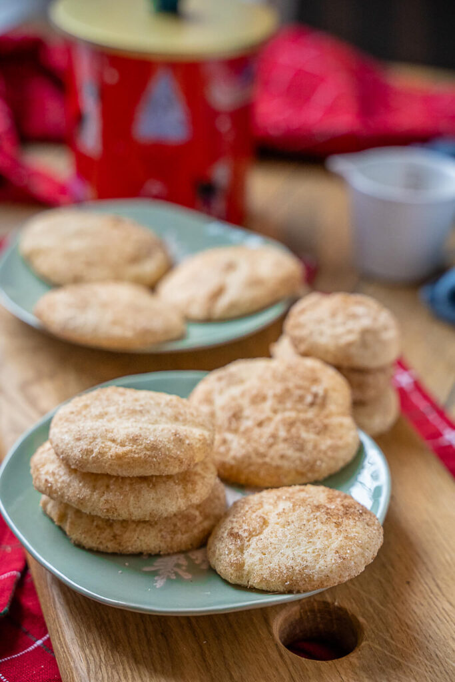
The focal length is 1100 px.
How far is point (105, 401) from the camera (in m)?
0.475
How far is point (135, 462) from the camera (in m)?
0.444
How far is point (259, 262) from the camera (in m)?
0.644
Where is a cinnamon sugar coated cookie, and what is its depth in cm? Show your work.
Position in the image: (121, 488)
Endpoints: (32, 480), (207, 495)
Apparent size = sqrt((207 - 32)**2 + (495 - 480)**2) = 176 px
Real size ~ 7.2 cm
Distance from the camera = focal length * real size / apparent size = 1100 * 7.2 / 176 = 45.0 cm
